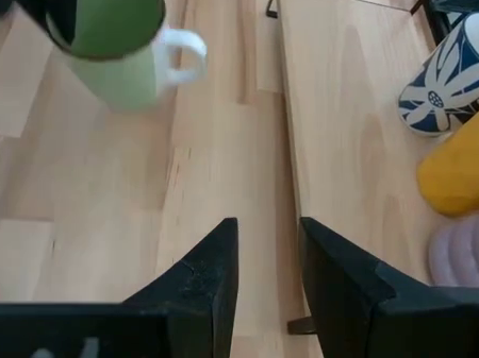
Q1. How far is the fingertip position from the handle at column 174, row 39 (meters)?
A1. approximately 0.214 m

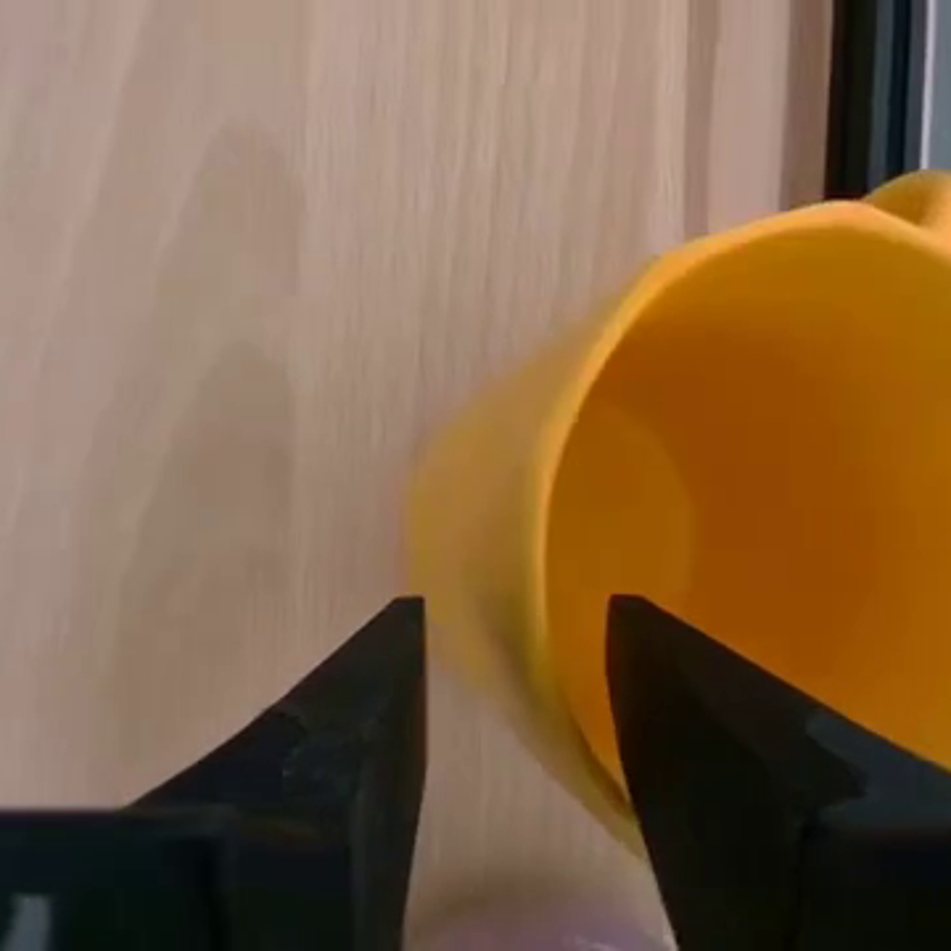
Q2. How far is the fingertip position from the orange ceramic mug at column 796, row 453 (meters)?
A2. approximately 0.074 m

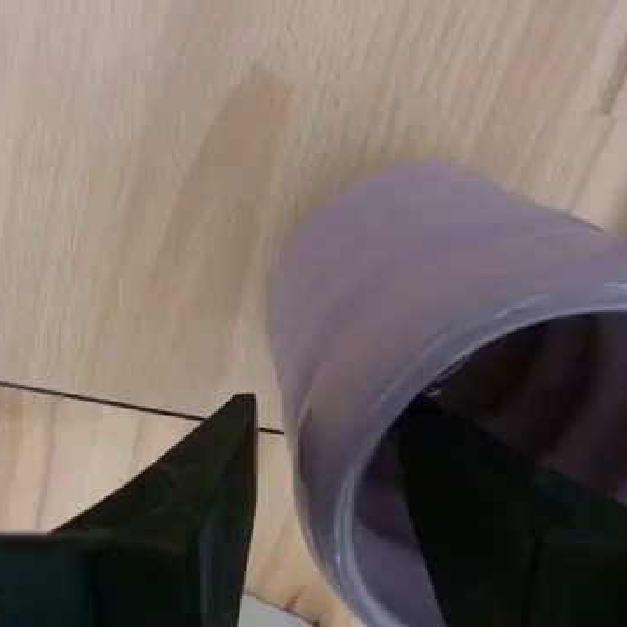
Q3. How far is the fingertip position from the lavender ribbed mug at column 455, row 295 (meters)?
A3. approximately 0.033 m

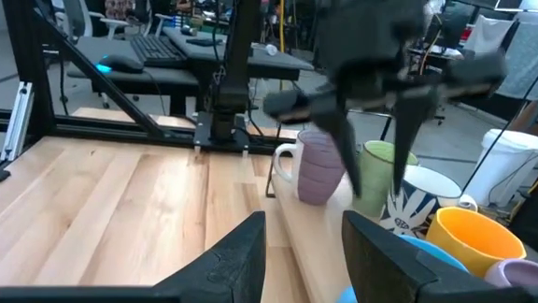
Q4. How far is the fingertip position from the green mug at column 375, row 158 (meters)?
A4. approximately 0.366 m

